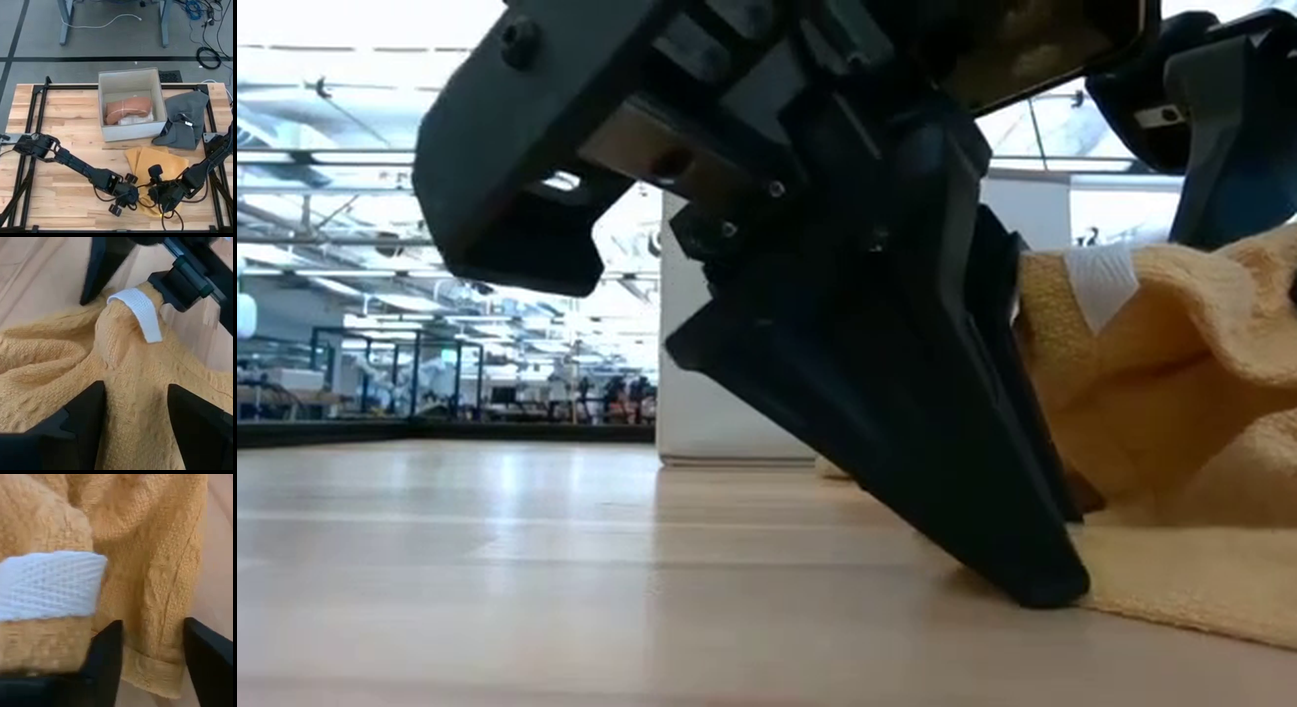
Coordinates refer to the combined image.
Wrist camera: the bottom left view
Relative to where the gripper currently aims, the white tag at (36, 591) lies 0.033 m left and 0.036 m up.
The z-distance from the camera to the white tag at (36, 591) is 0.055 m.
